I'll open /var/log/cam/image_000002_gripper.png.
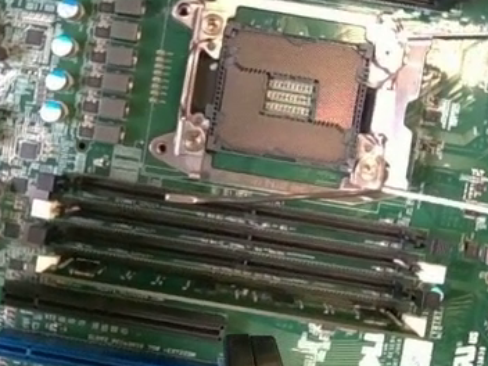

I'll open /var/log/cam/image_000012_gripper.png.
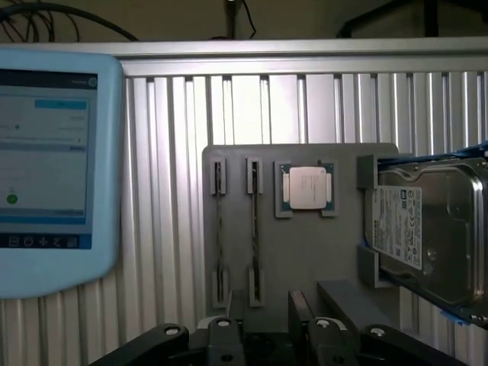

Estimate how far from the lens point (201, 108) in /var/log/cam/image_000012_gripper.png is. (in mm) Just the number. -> 316
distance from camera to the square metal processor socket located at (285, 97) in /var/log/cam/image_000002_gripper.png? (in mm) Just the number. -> 221
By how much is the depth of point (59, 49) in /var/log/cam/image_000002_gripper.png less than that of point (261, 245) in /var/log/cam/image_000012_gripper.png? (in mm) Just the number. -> 105
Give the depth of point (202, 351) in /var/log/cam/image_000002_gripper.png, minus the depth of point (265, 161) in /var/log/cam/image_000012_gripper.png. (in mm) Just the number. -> -82
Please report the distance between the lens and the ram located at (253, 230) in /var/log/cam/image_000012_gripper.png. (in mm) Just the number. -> 308
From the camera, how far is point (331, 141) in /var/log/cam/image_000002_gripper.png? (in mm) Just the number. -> 222
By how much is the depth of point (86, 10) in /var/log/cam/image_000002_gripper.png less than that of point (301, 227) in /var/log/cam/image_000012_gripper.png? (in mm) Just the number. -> 99
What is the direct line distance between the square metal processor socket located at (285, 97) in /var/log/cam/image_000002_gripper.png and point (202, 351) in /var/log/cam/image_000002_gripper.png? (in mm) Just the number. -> 109
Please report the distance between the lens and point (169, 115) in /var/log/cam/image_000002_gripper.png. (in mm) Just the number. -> 220
